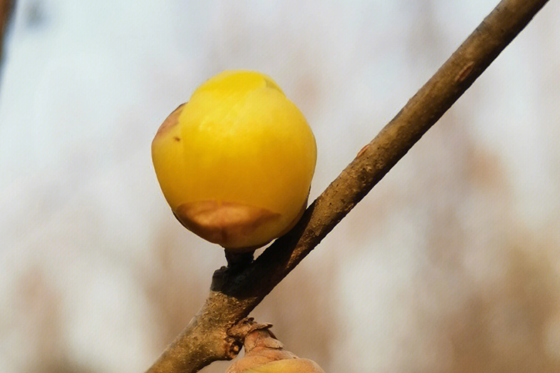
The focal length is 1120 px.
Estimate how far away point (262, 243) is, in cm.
7.1
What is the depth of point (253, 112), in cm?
7.1
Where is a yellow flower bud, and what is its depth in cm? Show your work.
Position in the image: (236, 161)
Endpoints: (232, 73), (239, 248)
Size in pixels = sqrt((239 - 232)^2 + (248 - 73)^2) = 175 px
Physical size: about 1.1 cm
Distance from the camera = focal length * physical size / size in pixels = 1120 * 1.1 / 175 = 7.0 cm
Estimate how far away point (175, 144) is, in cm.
7.1
